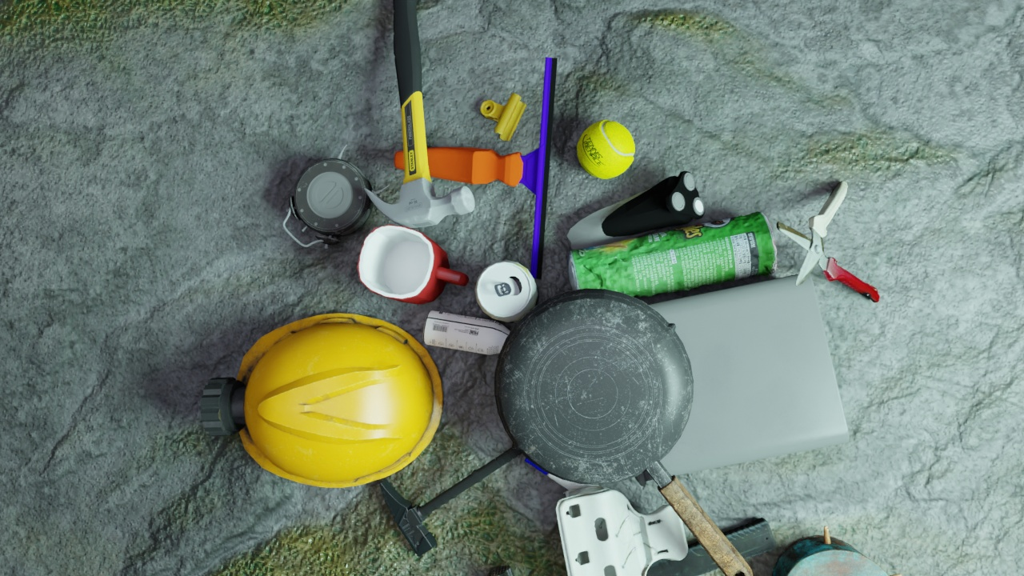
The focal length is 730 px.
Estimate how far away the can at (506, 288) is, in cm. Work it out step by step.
Edge pixels: (475, 291), (537, 292)
Physical size parallel to the image plane ≈ 6.9 cm
Size in the image = √((537 - 475)² + (292 - 291)²) = 62 px
Distance from the camera = focal length × physical size / size in the image = 730 × 6.9 / 62 = 81.2 cm
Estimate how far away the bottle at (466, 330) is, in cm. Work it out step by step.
Edge pixels: (424, 326), (505, 340)
Physical size parallel to the image plane ≈ 9.6 cm
Size in the image = √((505 - 424)² + (340 - 326)²) = 82 px
Distance from the camera = focal length × physical size / size in the image = 730 × 9.6 / 82 = 85.5 cm
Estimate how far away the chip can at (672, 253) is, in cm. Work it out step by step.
Edge pixels: (569, 281), (773, 240)
Physical size parallel to the image plane ≈ 23.4 cm
Size in the image = √((773 - 569)² + (281 - 240)²) = 208 px
Distance from the camera = focal length × physical size / size in the image = 730 × 23.4 / 208 = 82.1 cm
